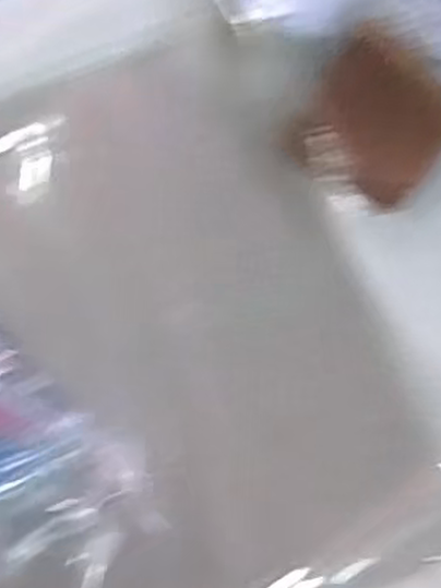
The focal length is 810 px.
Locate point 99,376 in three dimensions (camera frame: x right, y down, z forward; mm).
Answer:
(-81, 56, 534)

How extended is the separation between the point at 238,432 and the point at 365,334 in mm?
101

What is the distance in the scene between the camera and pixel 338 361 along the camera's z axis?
0.528m

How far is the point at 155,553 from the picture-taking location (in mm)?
495

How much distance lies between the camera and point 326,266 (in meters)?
0.540

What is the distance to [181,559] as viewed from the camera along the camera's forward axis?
1.629 ft

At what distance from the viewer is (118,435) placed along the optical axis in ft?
1.709

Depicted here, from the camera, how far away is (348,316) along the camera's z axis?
532 millimetres

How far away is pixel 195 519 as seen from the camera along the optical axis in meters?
0.507

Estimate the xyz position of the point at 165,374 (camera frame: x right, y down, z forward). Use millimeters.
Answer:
(-37, 55, 539)

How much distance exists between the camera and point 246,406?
0.531 m

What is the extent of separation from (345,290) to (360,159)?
0.080m

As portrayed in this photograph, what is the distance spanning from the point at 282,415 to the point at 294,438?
1.7 centimetres

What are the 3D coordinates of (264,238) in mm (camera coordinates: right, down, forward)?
(28, -34, 549)

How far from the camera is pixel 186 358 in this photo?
1.778 feet
